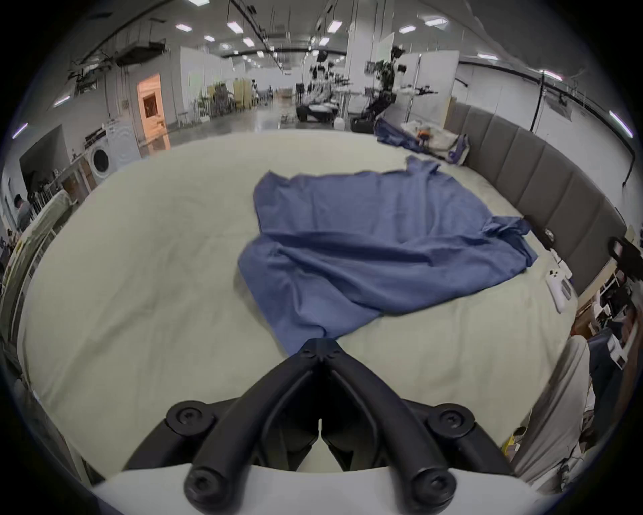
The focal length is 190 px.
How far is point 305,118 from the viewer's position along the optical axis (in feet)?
10.272

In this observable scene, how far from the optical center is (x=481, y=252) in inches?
11.07

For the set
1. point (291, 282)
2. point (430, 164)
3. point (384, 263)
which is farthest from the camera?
point (430, 164)

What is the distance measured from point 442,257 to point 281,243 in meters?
0.237

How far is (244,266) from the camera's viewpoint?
0.197 metres

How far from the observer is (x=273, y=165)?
17.11 inches

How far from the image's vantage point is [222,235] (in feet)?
0.825

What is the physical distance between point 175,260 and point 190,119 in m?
6.503

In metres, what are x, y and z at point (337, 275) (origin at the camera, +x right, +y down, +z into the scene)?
(0.016, 0.018, 0.203)

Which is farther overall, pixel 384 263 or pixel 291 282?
pixel 384 263

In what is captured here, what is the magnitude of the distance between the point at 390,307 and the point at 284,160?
1.472ft

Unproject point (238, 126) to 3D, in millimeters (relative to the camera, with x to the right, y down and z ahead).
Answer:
(-1694, -2684, 3040)

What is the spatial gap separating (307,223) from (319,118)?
3.939 meters

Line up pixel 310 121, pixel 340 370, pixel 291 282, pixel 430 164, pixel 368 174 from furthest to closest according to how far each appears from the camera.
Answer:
1. pixel 310 121
2. pixel 430 164
3. pixel 368 174
4. pixel 291 282
5. pixel 340 370

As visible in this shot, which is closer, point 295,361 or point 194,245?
point 295,361

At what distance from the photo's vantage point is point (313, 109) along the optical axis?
9.732 feet

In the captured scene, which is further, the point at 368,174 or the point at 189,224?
the point at 368,174

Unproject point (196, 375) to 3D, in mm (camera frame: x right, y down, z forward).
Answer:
(-115, 107, 128)

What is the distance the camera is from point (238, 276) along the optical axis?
0.208 meters

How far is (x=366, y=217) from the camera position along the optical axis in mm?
303

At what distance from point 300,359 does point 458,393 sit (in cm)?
17.9

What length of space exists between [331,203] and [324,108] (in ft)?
12.994

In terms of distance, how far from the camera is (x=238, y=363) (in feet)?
0.472
